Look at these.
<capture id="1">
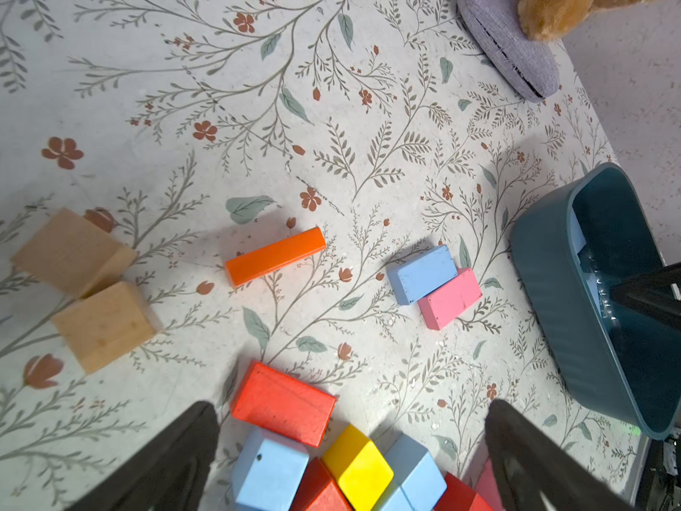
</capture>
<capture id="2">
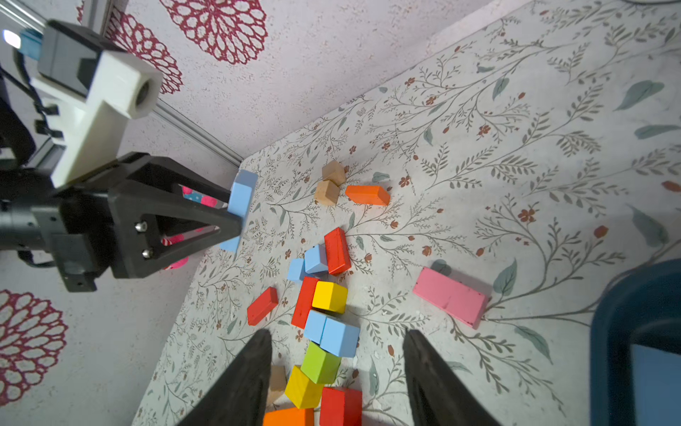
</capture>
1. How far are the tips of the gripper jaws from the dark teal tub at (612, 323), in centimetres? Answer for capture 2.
14.4cm.
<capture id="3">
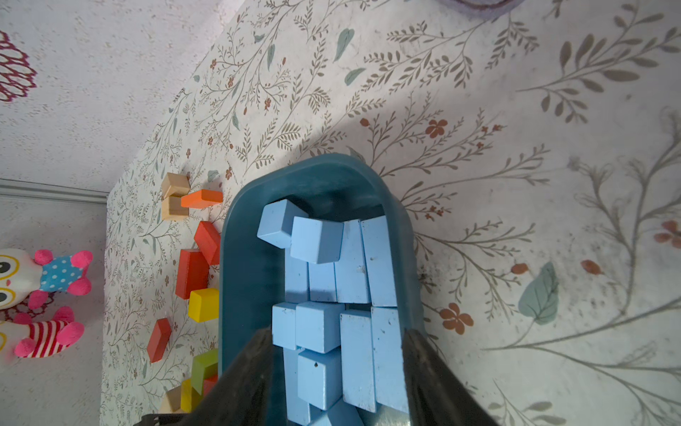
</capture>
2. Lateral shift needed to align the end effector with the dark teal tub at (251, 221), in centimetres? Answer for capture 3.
Left by 8.2cm.
